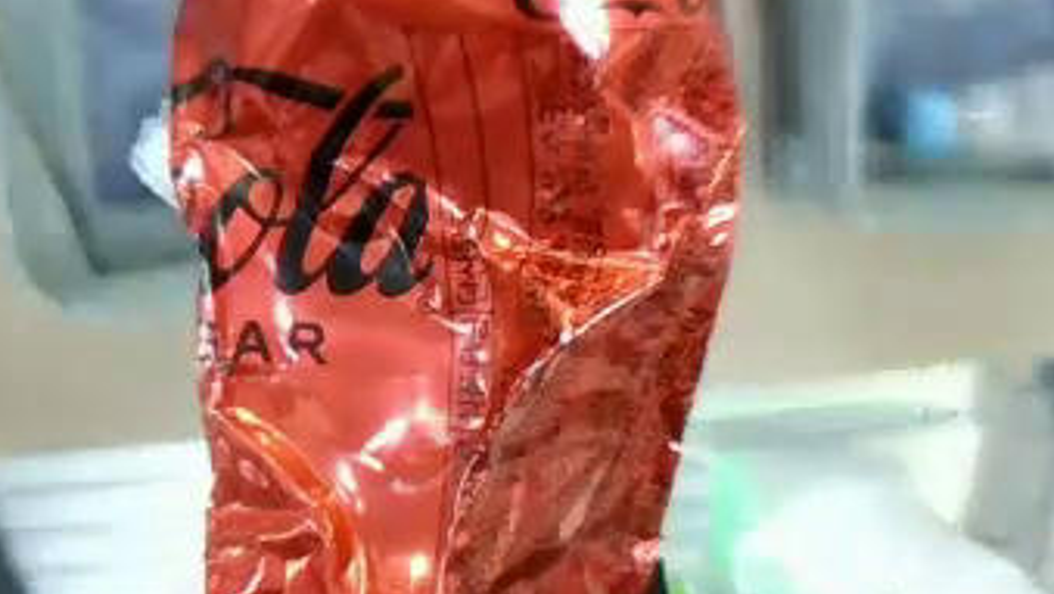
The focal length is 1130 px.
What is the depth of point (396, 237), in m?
0.097
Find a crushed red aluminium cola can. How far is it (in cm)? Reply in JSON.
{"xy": [461, 122], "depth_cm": 9.4}
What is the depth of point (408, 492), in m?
0.104
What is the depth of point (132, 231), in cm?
49.5
